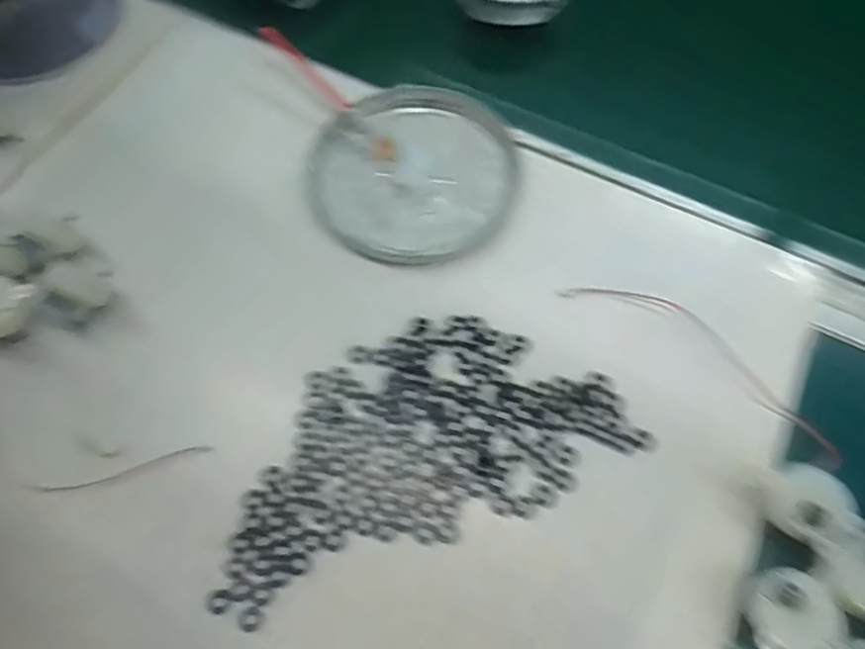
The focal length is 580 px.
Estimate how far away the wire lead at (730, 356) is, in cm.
31.8
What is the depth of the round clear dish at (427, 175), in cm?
37.4
